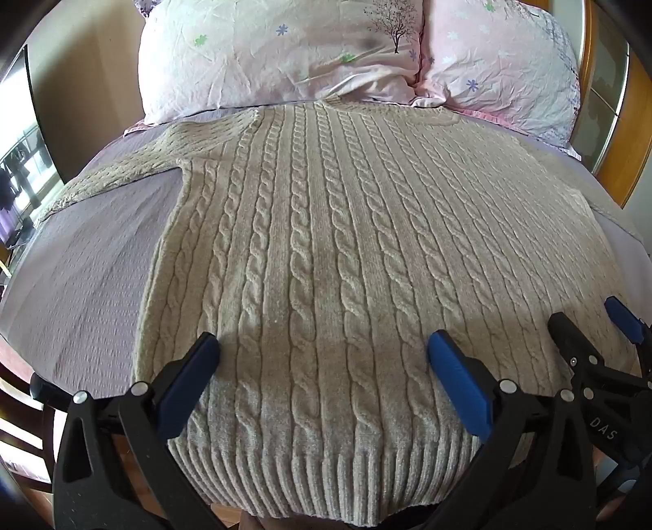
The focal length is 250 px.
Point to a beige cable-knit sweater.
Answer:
(326,228)

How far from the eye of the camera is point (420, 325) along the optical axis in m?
0.115

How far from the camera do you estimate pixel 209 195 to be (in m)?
0.177

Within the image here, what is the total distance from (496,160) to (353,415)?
31.5 cm

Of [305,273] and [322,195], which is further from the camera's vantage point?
[322,195]

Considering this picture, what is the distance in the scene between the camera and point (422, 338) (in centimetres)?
11.2

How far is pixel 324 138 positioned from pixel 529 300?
0.784 ft

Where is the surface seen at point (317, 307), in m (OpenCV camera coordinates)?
(-0.003, 0.020, 0.123)

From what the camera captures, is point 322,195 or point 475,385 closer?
point 475,385

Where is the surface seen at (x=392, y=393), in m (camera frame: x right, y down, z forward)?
(0.030, 0.055, 0.096)

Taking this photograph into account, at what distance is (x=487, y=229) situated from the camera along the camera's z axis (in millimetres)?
157

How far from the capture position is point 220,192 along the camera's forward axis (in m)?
0.179

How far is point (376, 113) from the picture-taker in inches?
11.57

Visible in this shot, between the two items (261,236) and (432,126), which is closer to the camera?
(261,236)

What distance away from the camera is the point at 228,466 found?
7.5 cm

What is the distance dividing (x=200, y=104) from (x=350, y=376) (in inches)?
17.65

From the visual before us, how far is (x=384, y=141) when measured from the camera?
0.773ft

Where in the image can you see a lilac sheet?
(89, 253)

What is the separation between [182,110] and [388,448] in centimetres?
50.9
